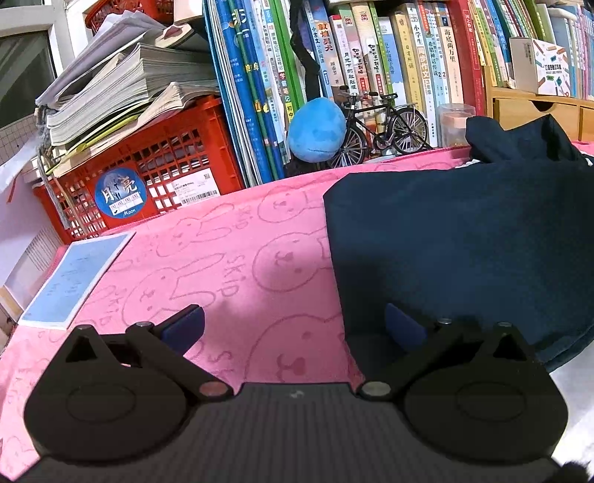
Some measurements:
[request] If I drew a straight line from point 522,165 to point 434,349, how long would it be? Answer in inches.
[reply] 9.3 in
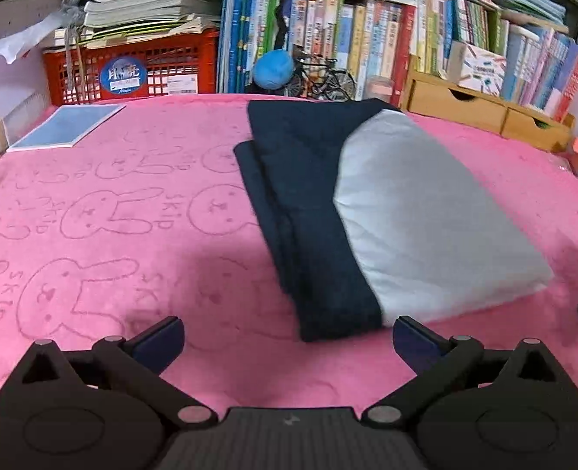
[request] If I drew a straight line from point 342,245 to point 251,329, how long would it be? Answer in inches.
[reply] 3.0 in
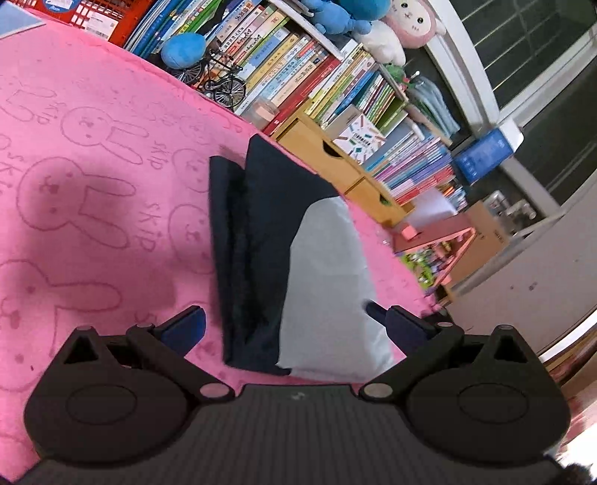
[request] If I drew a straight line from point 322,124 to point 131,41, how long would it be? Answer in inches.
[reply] 17.8 in
